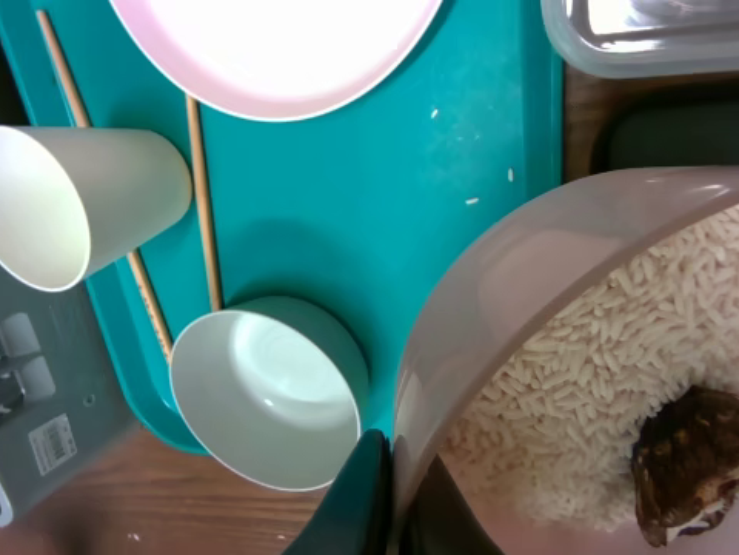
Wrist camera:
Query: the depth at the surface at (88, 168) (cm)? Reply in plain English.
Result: Roughly 22.5cm from the viewpoint.
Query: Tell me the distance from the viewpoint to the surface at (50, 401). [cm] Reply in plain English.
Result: 33.0cm or so.
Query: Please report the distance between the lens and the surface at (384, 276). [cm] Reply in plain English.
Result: Looks like 27.5cm.
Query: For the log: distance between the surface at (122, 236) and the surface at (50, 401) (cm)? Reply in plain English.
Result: Around 15.7cm.
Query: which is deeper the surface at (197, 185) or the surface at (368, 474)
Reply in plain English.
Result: The surface at (197, 185) is further.
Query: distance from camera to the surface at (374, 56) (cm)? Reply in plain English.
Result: Close to 22.4cm.
